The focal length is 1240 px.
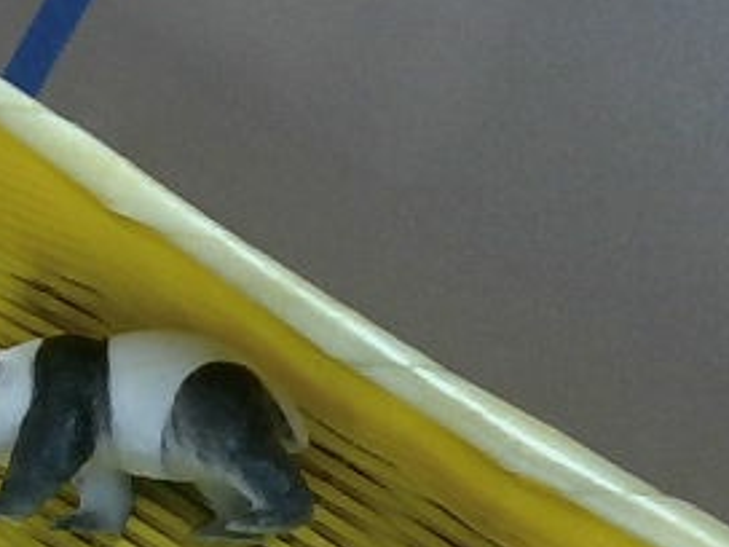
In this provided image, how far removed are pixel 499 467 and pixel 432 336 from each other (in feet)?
0.23

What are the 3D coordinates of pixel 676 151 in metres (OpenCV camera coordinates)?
(0.070, -0.027, 0.287)

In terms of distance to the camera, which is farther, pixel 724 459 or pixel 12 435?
pixel 724 459

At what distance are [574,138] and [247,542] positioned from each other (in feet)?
0.39

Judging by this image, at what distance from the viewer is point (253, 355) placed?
257mm

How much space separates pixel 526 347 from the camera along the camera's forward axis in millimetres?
285

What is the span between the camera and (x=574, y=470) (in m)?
0.21

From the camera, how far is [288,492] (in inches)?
9.53

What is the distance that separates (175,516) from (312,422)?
39mm

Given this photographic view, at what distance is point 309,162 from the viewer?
0.959 ft

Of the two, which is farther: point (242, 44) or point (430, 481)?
point (242, 44)

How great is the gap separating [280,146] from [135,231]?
0.226 feet

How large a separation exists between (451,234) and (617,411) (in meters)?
0.06

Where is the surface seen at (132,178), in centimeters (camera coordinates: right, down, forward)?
(-4.2, -1.7, 22.5)

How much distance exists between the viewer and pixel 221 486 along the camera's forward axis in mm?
257

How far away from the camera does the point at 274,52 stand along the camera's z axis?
29.5cm

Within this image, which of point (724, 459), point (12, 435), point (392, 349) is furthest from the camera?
point (724, 459)

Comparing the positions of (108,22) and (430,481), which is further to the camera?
(108,22)

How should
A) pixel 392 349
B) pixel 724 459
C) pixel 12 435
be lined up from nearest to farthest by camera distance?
1. pixel 392 349
2. pixel 12 435
3. pixel 724 459

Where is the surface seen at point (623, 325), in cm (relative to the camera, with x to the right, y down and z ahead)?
(5.9, 1.2, 28.5)

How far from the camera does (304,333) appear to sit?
221 millimetres

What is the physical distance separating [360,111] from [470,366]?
0.211ft

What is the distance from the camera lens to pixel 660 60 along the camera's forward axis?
0.948ft
